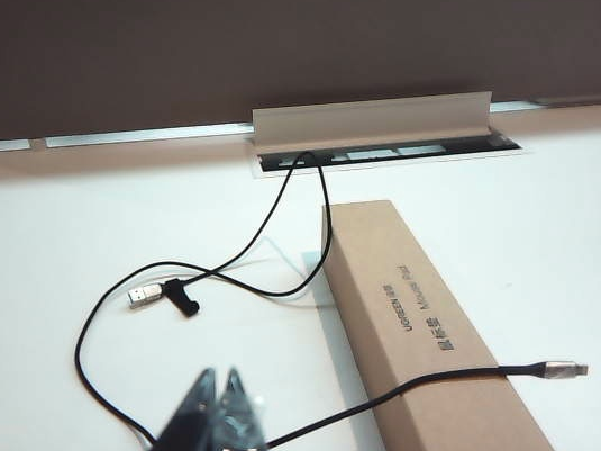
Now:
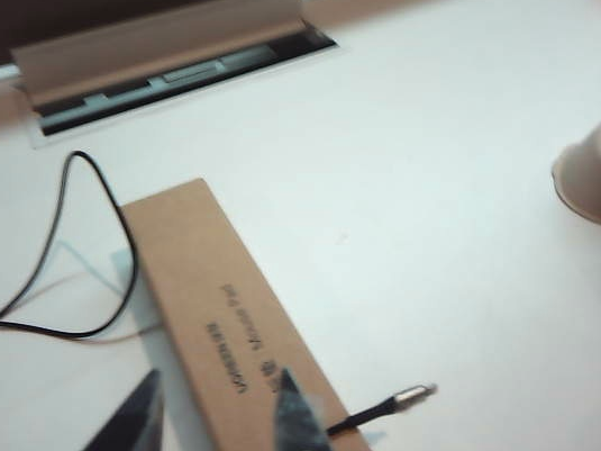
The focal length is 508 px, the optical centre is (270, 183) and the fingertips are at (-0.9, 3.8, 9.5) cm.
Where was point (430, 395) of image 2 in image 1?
[579, 374]
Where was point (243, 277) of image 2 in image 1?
[417, 264]
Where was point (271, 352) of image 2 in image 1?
[435, 313]
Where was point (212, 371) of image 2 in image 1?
[385, 313]
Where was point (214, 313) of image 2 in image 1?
[390, 280]
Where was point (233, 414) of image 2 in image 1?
[399, 341]
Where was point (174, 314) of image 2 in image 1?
[357, 273]
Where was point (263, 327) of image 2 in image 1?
[430, 297]
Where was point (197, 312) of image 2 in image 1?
[376, 276]
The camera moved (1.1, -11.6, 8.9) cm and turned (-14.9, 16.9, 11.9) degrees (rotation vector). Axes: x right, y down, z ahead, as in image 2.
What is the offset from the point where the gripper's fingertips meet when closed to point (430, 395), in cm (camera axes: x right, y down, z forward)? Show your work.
Same point in image 1: (579, 374)
Lens distortion: small
Corrected for the turn = (579, 374) rotated by (14.9, -16.9, -11.9) degrees = (406, 178)
Parallax in y = 178 - 395 = -217 px
Pixels from centre = 178 - 183 = -5 px
Depth = (focal length * move down - pixels from centre * move ahead) / parallax = (508 * (-11.6) - (-5) * 8.9) / (-217) = (-5892.8 - (-44.5)) / (-217) = -5848.3 / (-217) = 27.0 cm
Right of the camera ≈ 8.5 cm
Down from the camera ≈ 11.1 cm
From the fingertips = (right, down, depth) - fingertips = (8.5, 11.1, 27.0) - (-0.9, 3.8, 9.5) = (9.4, 7.3, 17.5) cm
Between the fingers? no
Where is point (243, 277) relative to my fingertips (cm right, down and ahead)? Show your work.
Same point in image 1: (417, 264)
Lens distortion: small
Corrected for the turn = (417, 264) rotated by (14.9, -16.9, -11.9) degrees = (263, 115)
Parallax in y = 115 - 277 = -162 px
Pixels from centre = 115 - 183 = -68 px
Depth = (focal length * move down - pixels from centre * move ahead) / parallax = (508 * (-11.6) - (-68) * 8.9) / (-162) = (-5892.8 - (-605.2)) / (-162) = -5287.6 / (-162) = 32.6 cm
Right of the camera = (x - centre x) * depth / focal length = (243 - 270) * 32.6 / 508 = -1.7 cm
Down from the camera = (y - centre y) * depth / focal length = (277 - 183) * 32.6 / 508 = 6.0 cm
From the fingertips = (right, down, depth) - fingertips = (-1.7, 6.0, 32.6) - (-0.9, 3.8, 9.5) = (-0.8, 2.2, 23.1) cm
Between the fingers? no
